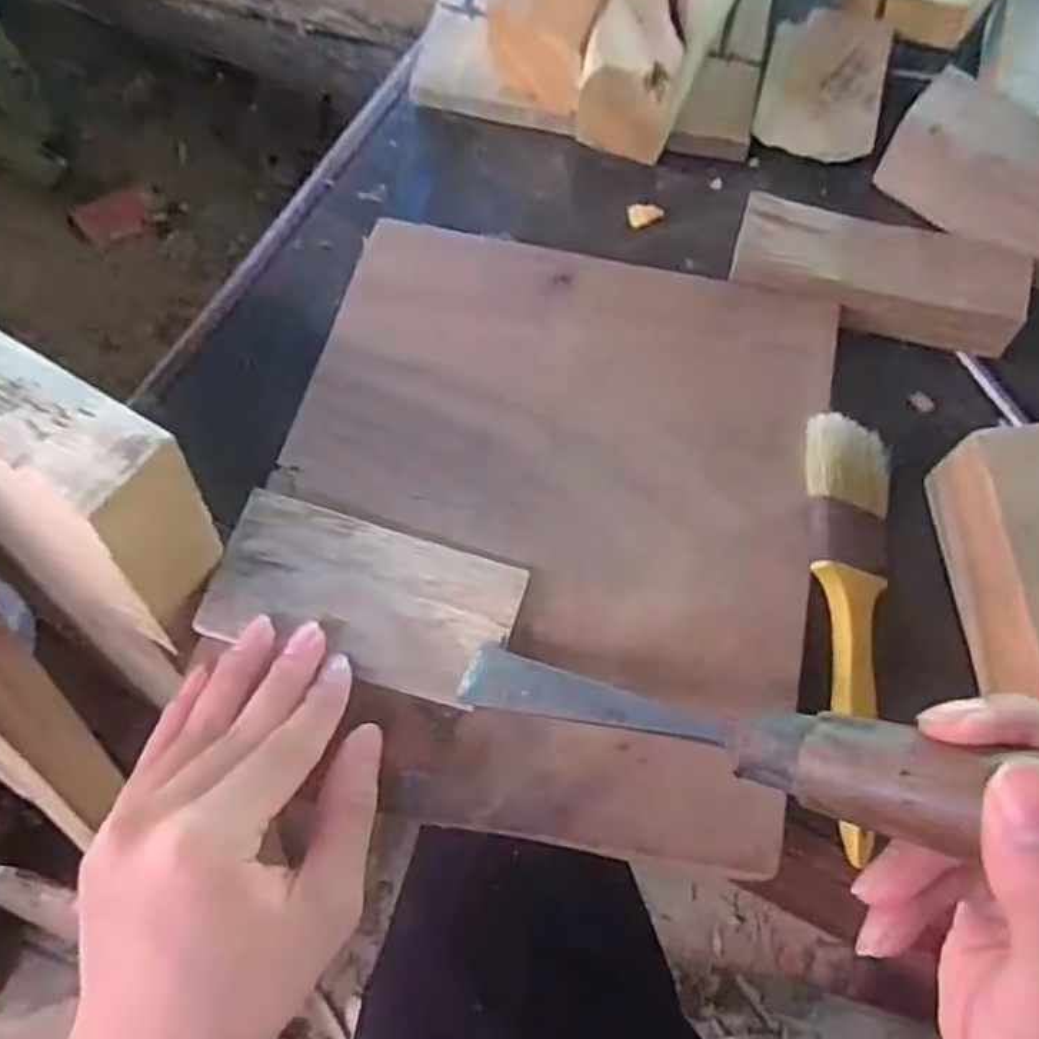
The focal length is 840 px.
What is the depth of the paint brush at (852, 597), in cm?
34.4
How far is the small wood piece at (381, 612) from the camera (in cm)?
32.3
